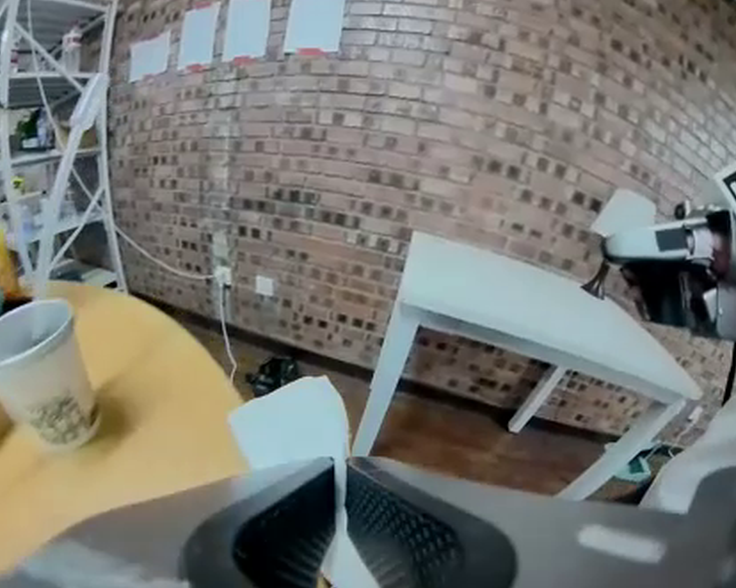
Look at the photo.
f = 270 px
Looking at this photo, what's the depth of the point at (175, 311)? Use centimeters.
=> ~145.4 cm.
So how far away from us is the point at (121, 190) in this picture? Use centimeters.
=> ~119.5 cm.
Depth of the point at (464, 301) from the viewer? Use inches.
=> ~19.5 in.
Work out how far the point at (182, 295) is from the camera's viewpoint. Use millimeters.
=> ~1394 mm.
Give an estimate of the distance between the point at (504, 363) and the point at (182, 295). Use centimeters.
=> ~178.2 cm.
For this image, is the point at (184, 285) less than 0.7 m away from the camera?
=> No.
